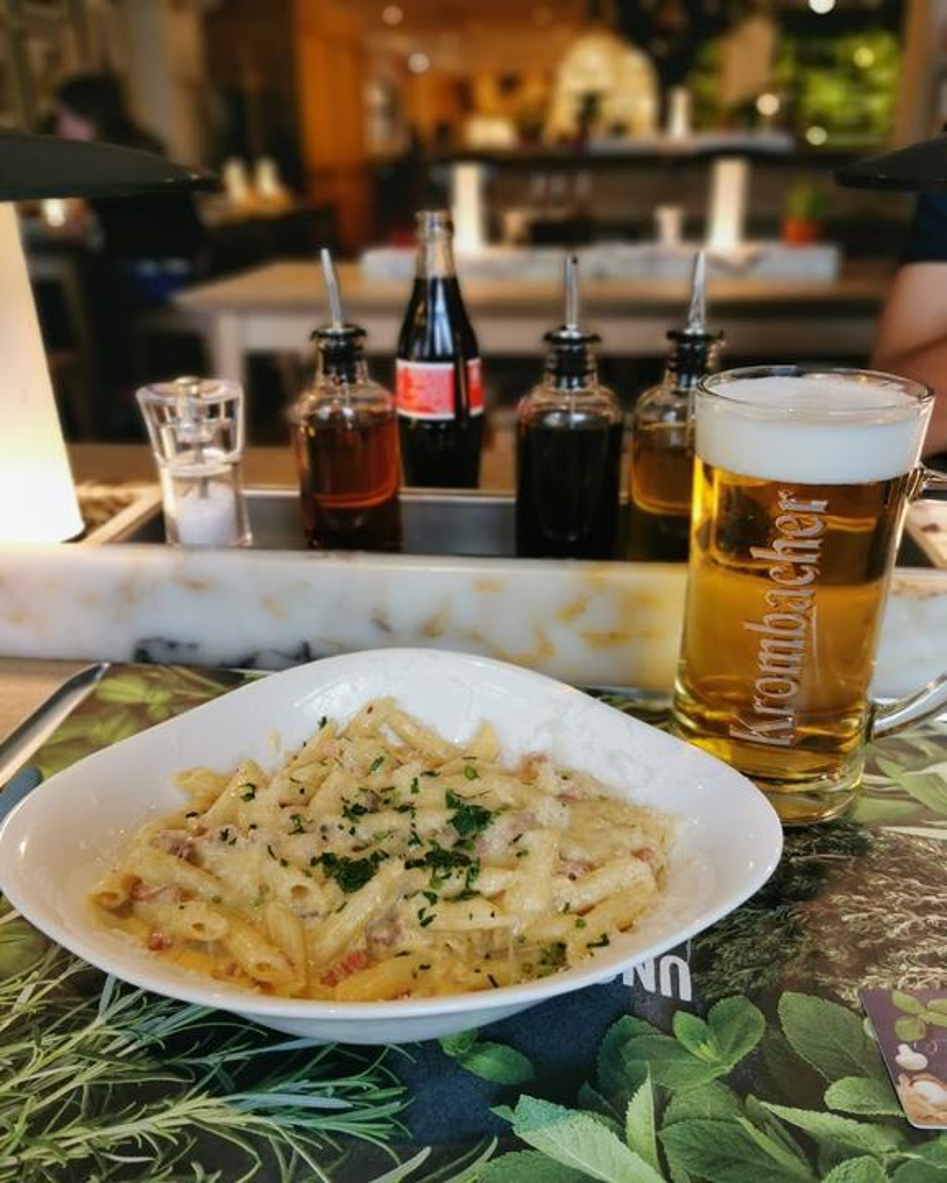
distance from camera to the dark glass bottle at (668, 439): 894 mm
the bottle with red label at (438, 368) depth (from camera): 969 mm
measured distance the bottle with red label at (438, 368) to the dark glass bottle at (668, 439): 164 mm
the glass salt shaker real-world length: 102 mm
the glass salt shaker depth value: 914 mm
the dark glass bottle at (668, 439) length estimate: 184 mm
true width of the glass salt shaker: 51 mm
